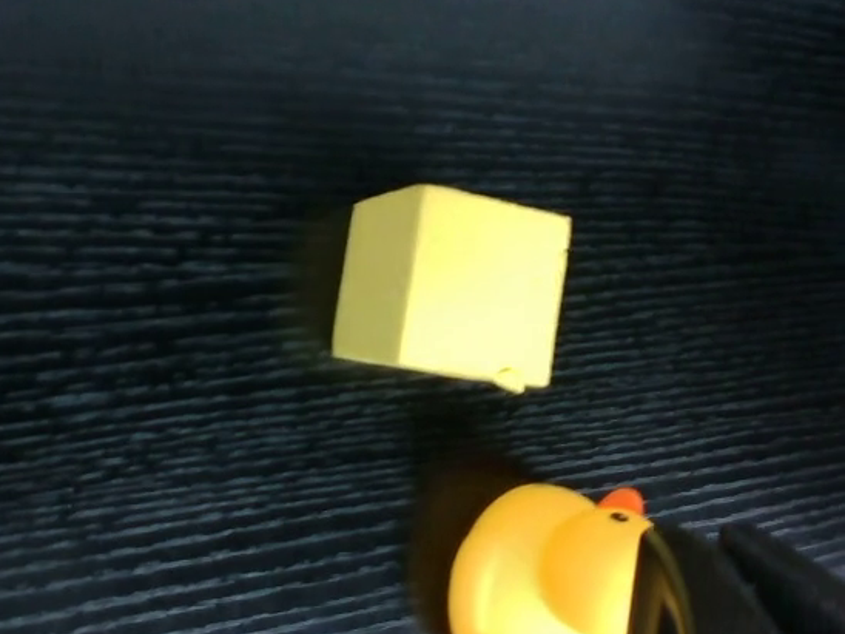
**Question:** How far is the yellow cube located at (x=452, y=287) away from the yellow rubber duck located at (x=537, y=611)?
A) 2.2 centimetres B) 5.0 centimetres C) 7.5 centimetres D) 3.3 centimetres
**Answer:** C

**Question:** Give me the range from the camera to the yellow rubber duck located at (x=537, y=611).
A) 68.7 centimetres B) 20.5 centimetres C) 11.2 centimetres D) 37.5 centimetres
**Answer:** B

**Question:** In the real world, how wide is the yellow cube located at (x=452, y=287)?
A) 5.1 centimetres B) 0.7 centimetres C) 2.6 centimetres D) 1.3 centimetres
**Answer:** A

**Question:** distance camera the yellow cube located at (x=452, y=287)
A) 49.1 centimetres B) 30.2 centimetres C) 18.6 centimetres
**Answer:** C

